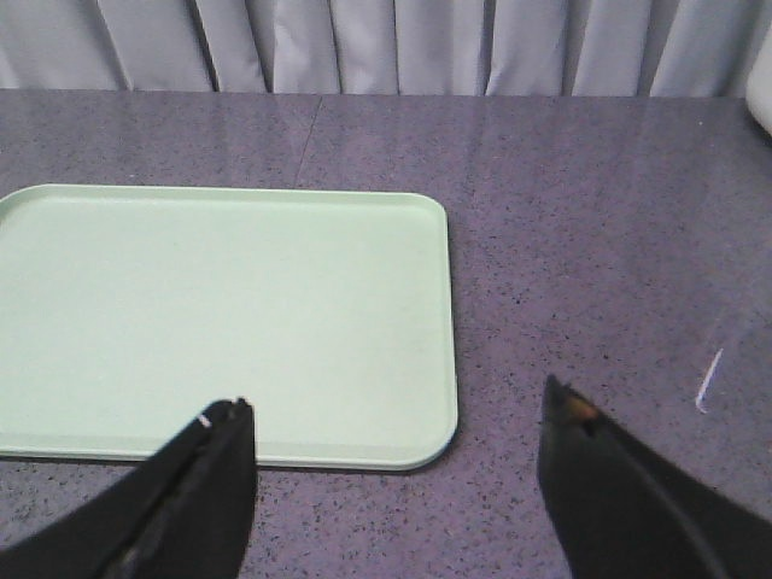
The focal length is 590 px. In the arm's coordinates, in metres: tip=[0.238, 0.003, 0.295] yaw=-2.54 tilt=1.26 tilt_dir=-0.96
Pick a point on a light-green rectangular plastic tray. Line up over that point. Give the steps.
Light-green rectangular plastic tray: at (153, 302)
Spot straight below the gripper: below the picture
Error right in the picture ≈ -0.173 m
Error up in the picture ≈ 0.244 m
Picture right, in the arm's axes = (cos(yaw), sin(yaw)) = (cos(-2.54), sin(-2.54)) = (-0.824, -0.566)
Picture up, in the arm's axes = (-sin(yaw), cos(yaw)) = (0.566, -0.824)
Move = error right × picture right + error up × picture up = -0.173 × (-0.824, -0.566) + 0.244 × (0.566, -0.824) = (0.281, -0.103) m
New position = tip + move = (0.238, 0.003) + (0.281, -0.103) = (0.519, -0.100) m
Length of the move = √(0.281² + (-0.103)²) = 0.299 m
Lined up before the move (within 0.02 m)? 0.299 ≥ 0.02, so no
